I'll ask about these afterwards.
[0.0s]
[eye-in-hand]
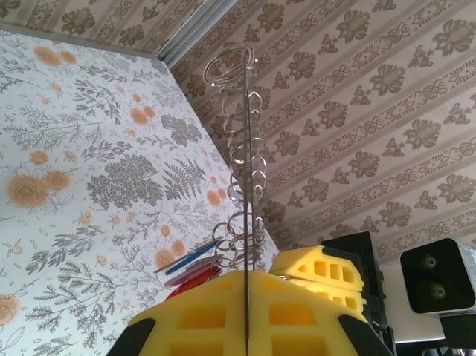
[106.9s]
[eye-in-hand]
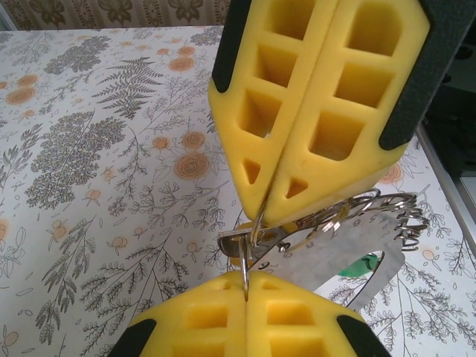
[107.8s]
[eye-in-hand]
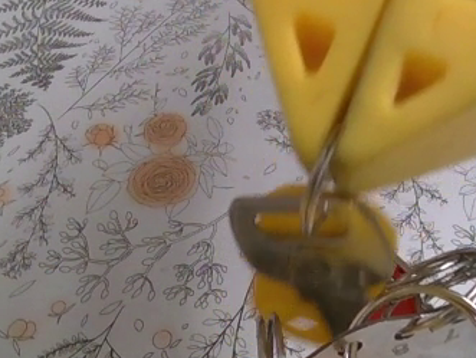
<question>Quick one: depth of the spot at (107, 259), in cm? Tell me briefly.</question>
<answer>Estimated at 28.6cm.</answer>
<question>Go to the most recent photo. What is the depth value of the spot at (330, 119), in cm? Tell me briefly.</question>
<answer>Looks like 6.3cm.</answer>
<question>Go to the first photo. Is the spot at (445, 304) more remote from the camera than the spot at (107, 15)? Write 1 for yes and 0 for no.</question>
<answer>0</answer>
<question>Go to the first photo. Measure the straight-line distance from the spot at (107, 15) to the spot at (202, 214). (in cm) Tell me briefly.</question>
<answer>About 46.1cm.</answer>
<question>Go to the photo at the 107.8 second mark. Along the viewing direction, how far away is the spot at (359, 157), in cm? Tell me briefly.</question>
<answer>6.3cm from the camera.</answer>
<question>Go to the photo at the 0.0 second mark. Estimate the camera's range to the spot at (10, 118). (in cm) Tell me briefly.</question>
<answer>I'd estimate 39.7cm.</answer>
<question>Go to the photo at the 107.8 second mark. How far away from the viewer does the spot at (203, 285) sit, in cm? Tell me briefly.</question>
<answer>That's 27.2cm.</answer>
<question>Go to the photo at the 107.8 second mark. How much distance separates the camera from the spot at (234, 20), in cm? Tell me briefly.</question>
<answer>It's about 41.7cm away.</answer>
